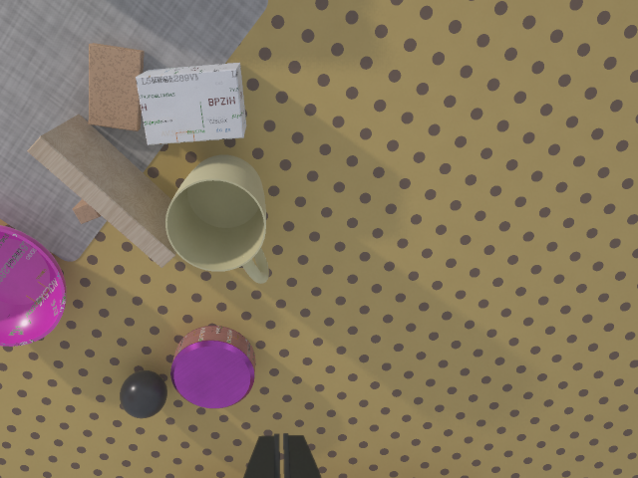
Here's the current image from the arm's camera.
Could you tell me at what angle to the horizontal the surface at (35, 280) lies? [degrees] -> 0°.
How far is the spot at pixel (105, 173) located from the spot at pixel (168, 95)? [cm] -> 8 cm.
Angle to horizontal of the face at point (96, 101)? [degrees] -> 0°.
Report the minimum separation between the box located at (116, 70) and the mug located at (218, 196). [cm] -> 6 cm.
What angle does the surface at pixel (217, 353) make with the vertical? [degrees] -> 89°.
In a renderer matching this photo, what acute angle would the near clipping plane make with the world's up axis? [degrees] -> 66°.
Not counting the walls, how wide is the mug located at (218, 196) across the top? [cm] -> 8 cm.
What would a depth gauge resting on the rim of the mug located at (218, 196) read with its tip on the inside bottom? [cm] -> 8 cm.
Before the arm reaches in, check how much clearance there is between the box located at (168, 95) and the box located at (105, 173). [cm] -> 4 cm.
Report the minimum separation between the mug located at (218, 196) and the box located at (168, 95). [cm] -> 2 cm.
